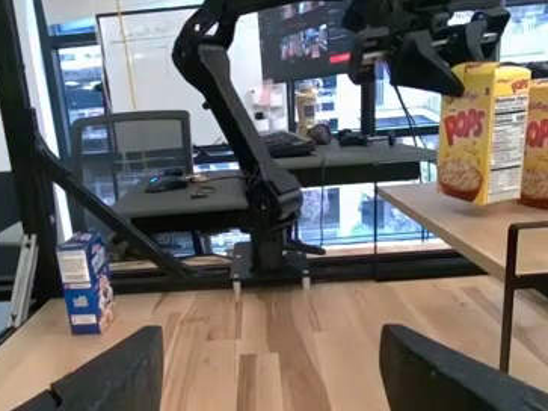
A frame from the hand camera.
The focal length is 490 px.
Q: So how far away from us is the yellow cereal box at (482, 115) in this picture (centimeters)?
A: Depth: 45.3 centimeters.
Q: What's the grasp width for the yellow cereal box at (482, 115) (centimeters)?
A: I'd say 7.6 centimeters.
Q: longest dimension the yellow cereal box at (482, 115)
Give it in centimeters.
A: Maybe 12.9 centimeters.
